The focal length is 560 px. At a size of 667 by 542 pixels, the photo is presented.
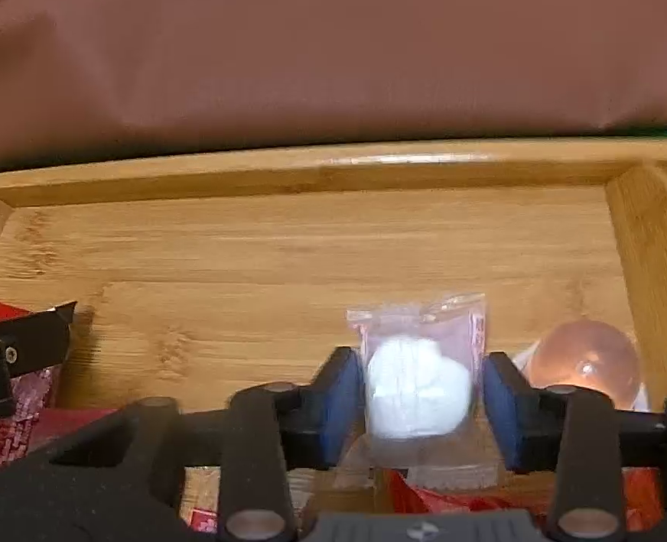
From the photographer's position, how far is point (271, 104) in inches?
9.87

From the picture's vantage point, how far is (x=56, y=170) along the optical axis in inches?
10.29

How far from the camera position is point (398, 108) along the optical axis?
240 millimetres

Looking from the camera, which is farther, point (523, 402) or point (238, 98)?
point (238, 98)

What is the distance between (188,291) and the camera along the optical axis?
0.22 m

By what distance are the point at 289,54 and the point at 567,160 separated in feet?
0.45

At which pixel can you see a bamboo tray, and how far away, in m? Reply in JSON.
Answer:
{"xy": [317, 173], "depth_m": 0.230}

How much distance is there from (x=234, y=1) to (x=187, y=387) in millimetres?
192

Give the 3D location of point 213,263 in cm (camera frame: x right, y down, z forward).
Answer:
(-4.9, -0.3, 22.7)

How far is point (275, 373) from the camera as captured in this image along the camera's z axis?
0.638 ft

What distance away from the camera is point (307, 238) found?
225mm

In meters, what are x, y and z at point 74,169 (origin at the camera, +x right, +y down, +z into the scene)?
(-0.129, -0.047, 0.258)

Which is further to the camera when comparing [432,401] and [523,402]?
[432,401]

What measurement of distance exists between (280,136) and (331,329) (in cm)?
9.9

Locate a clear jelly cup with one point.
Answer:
(584, 359)

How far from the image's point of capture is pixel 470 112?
0.23m

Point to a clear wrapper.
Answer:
(415,398)

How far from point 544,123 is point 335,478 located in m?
0.17

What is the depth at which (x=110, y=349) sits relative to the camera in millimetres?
213
